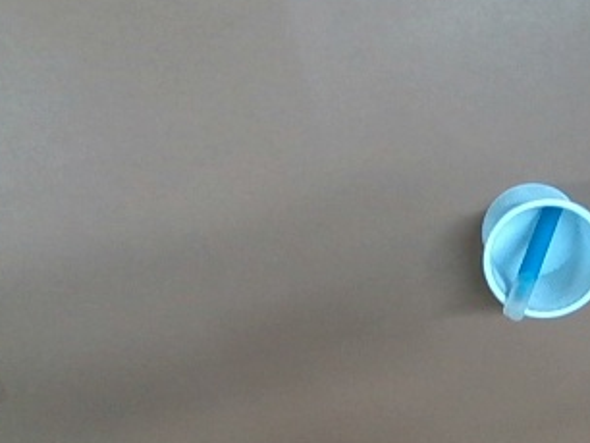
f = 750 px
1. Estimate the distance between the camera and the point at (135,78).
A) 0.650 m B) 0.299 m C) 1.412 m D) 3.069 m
A)
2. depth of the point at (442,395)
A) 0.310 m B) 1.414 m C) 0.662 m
C)
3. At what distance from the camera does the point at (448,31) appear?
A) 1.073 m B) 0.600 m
B)
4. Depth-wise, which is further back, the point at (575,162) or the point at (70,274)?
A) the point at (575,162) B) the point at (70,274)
B)
